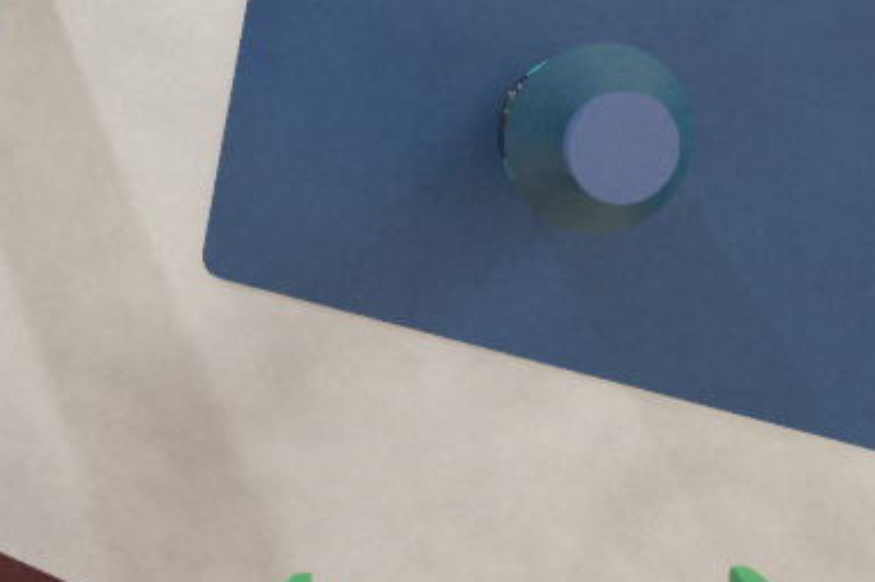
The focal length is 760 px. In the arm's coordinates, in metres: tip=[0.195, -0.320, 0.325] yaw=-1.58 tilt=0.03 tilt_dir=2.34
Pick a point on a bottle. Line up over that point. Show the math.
Bottle: pixel (599, 141)
Spot straight below the gripper: (486, 264)
Error right in the picture ≈ 0.027 m
Error up in the picture ≈ 0.062 m
Picture right, in the arm's axes = (cos(yaw), sin(yaw)) = (cos(-1.58), sin(-1.58)) = (-0.009, -1.000)
Picture up, in the arm's axes = (-sin(yaw), cos(yaw)) = (1.000, -0.009)
Move = error right · picture right + error up · picture up = 0.027 · (-0.009, -1.000) + 0.062 · (1.000, -0.009) = (0.062, -0.028) m
New position = tip + move = (0.195, -0.320) + (0.062, -0.028) = (0.257, -0.348) m
Distance to move = √(0.062² + (-0.028)²) = 0.068 m
Lined up before moving (within 0.02 m)? 0.068 ≥ 0.02, so no
